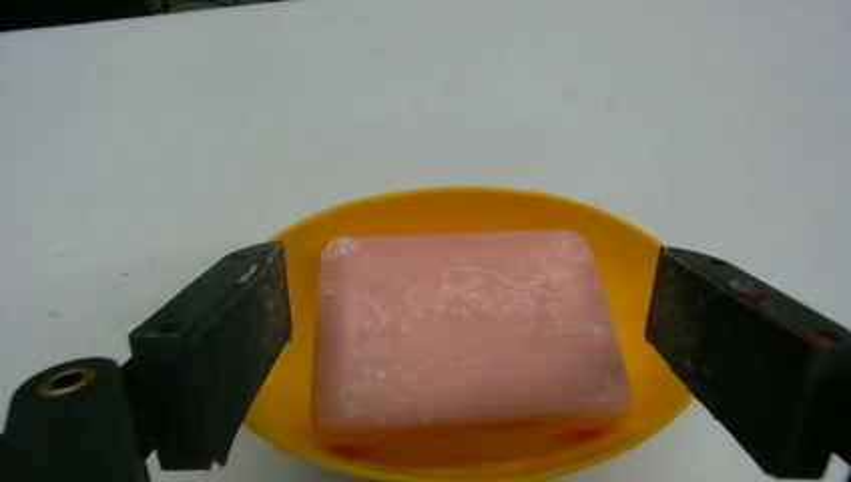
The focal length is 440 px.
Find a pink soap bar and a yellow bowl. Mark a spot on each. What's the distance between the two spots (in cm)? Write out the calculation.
Pink soap bar: at (468, 336), depth ≈ 10.4 cm
Yellow bowl: at (444, 209), depth ≈ 12.9 cm
Gap in the image plane ≈ 3.2 cm
Depth gap = 12.9 - 10.4 = 2.5 cm
Distance = √(gap in the image plane² + depth gap²) = √(3.2² + 2.5²) = 4.1 cm
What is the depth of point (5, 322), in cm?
15.8
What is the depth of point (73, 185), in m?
0.189
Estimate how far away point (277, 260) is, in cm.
8.9
